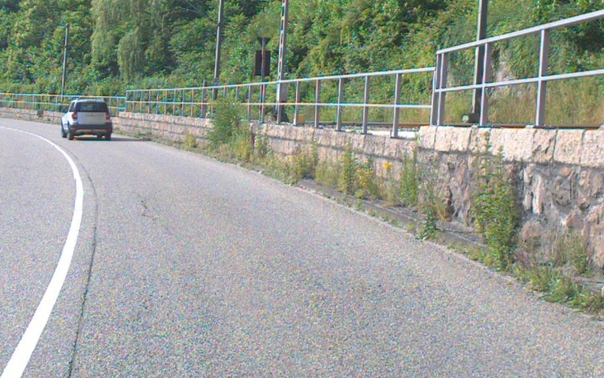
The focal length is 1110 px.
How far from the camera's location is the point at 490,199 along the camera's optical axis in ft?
39.6

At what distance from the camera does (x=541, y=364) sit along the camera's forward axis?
22.5 feet

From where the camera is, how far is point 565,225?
10.9 meters

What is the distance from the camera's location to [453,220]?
14099 mm

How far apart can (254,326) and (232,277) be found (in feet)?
6.71

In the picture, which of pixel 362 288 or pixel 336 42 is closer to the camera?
pixel 362 288

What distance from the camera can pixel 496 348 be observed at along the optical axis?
737cm

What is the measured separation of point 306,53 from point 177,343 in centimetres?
5502

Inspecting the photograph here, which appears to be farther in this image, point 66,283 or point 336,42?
point 336,42

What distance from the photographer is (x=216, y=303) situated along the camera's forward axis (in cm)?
872

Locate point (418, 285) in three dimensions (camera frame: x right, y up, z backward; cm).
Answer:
(102, -80, -991)

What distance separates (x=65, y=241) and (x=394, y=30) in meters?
38.9

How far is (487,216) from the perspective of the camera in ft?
39.6

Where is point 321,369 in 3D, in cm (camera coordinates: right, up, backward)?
(11, -101, -667)

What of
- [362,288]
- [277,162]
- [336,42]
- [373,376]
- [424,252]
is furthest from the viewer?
[336,42]

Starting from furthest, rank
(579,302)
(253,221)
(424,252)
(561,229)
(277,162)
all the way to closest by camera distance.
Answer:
(277,162) > (253,221) > (424,252) > (561,229) > (579,302)

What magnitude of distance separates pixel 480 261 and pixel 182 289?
134 inches

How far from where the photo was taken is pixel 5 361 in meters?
6.70

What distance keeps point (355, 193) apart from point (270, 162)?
23.5 ft

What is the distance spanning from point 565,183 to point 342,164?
7.61 meters

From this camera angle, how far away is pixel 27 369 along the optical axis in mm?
6455

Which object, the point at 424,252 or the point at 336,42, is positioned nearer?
the point at 424,252

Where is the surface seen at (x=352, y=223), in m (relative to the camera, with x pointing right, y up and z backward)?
(0.64, -0.43, -14.65)
